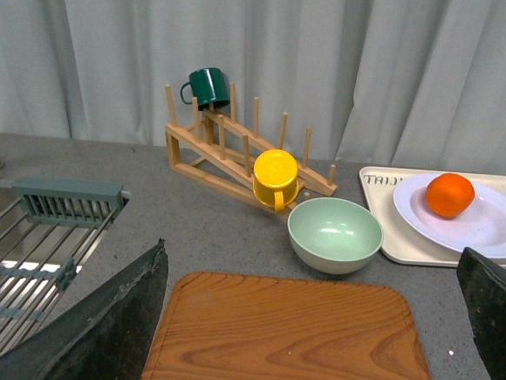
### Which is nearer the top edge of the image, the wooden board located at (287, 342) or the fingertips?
the fingertips

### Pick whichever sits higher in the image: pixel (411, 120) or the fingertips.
pixel (411, 120)

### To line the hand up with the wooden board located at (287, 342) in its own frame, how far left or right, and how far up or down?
right: 0.002 metres and down: 0.270 metres

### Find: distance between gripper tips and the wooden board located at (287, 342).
0.322 metres

